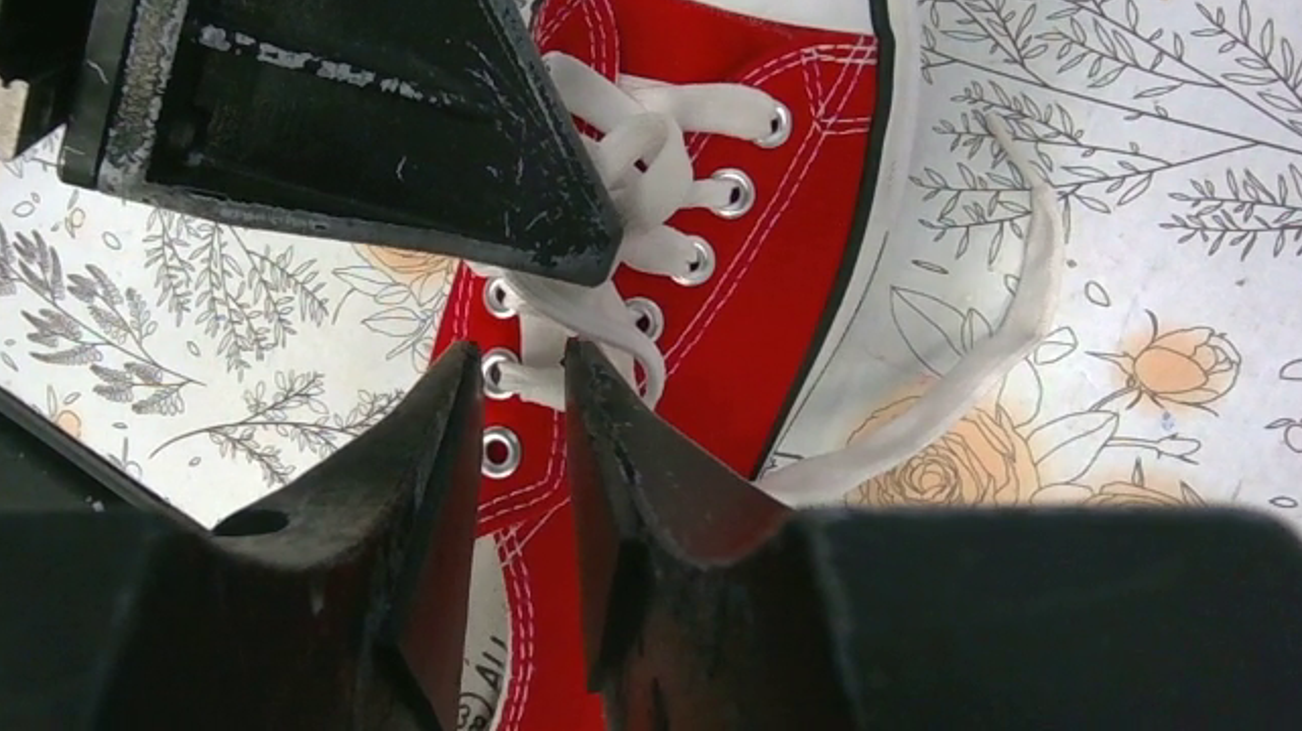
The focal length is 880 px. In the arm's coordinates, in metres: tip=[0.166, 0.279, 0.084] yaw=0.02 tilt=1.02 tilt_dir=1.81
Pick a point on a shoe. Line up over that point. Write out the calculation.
Shoe: at (724, 15)
Spot straight below the gripper: (556, 359)
Gap right in the image ≈ 0.031 m
Gap up in the image ≈ 0.069 m
Image right, in the arm's axes = (cos(yaw), sin(yaw)) = (cos(0.02), sin(0.02)) = (1.000, 0.020)
Image up, in the arm's axes = (-sin(yaw), cos(yaw)) = (-0.020, 1.000)
Move = gap right × image right + gap up × image up = 0.031 × (1.000, 0.020) + 0.069 × (-0.020, 1.000) = (0.030, 0.070) m
Goal = tip + move = (0.166, 0.279) + (0.030, 0.070) = (0.196, 0.349) m
Distance to move = √(0.030² + 0.070²) = 0.076 m
Lined up already (within 0.02 m)? 0.076 ≥ 0.02, so no
